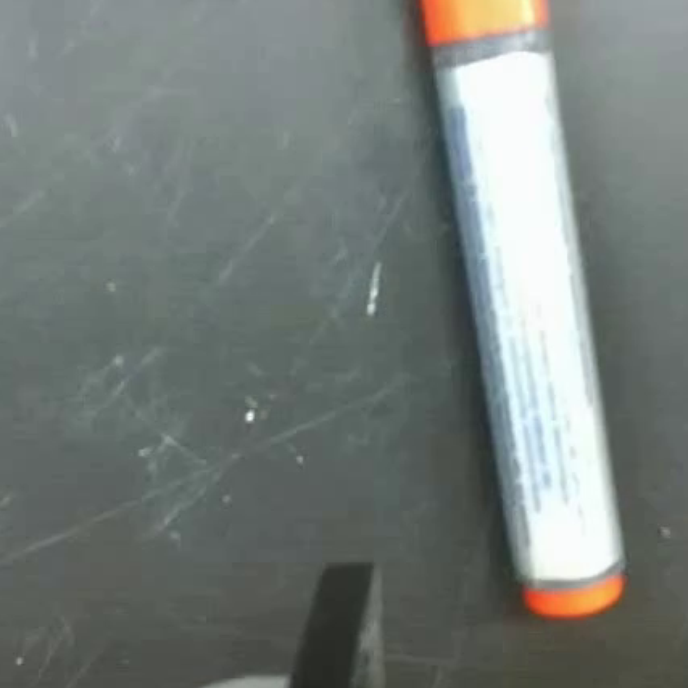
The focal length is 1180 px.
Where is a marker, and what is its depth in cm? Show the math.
Position in the image: (529, 294)
Edges: (463, 259), (579, 242)
Span in the image = √((579 - 463)² + (259 - 242)²) = 117 px
Actual span ≈ 1.9 cm
Depth = focal length × actual span / span in the image = 1180 × 1.9 / 117 = 19.2 cm
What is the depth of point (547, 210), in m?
0.19
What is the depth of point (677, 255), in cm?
20.1
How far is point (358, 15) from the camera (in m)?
0.18
